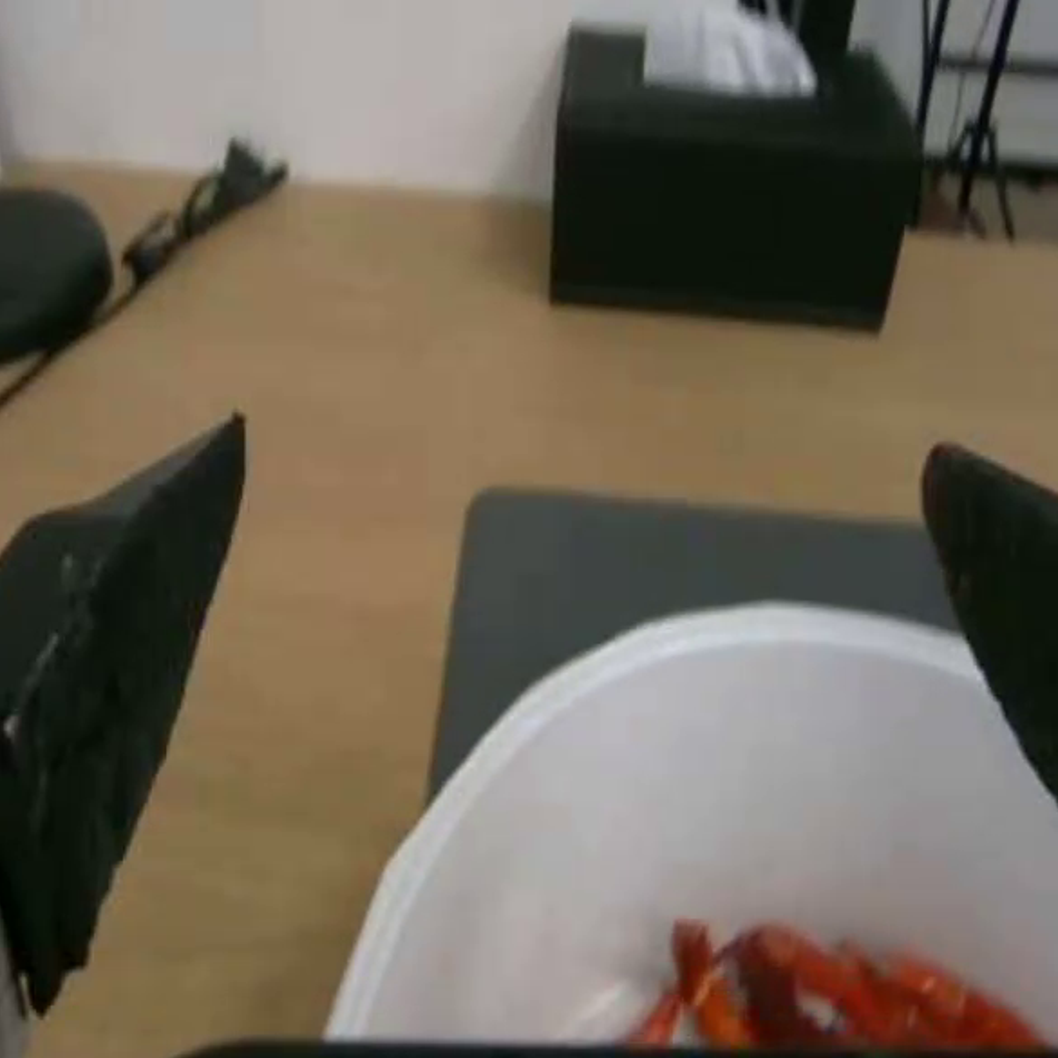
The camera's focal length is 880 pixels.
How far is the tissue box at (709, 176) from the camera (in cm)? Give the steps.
Real size ≈ 20.1 cm
Opposite edges: (555, 163), (916, 195)
Size in pixels = √((916 - 555)² + (195 - 163)²) = 362 px
Distance from the camera = focal length · real size / size in pixels = 880 · 20.1 / 362 = 48.9 cm
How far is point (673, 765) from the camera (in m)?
0.24
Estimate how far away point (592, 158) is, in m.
0.49
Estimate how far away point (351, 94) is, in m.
0.63
